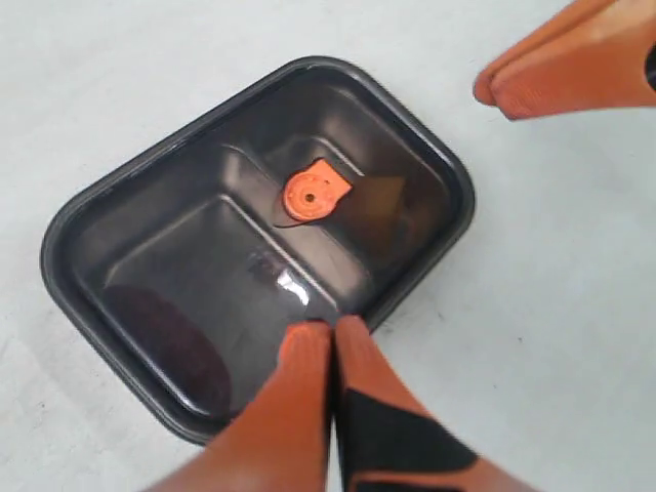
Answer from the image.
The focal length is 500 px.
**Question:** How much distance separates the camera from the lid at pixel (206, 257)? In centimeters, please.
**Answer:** 31.5 centimeters

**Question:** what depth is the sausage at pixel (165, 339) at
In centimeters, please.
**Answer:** 28.9 centimeters

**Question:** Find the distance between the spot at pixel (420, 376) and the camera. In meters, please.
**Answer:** 0.322 meters

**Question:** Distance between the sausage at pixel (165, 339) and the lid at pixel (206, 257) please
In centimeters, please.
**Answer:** 5.5 centimeters

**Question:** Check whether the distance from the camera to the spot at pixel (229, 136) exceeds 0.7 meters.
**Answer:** no

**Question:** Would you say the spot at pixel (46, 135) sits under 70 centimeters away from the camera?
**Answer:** yes

